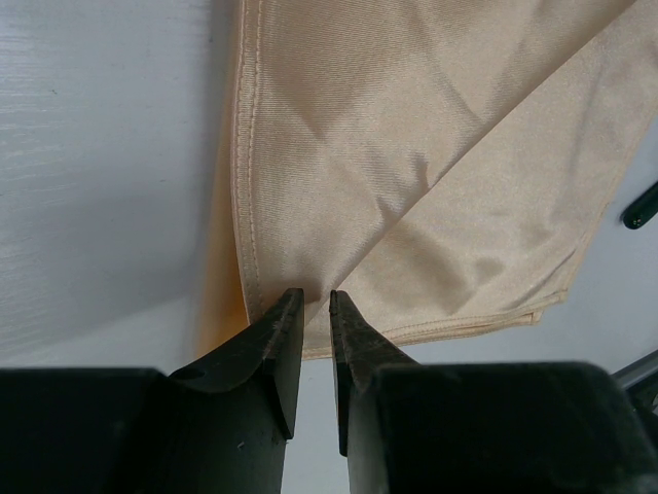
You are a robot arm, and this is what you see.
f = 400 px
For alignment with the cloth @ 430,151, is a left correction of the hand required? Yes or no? no
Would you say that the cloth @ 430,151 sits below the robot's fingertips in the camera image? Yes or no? no
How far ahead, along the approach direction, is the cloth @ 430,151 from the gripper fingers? 5.6 cm
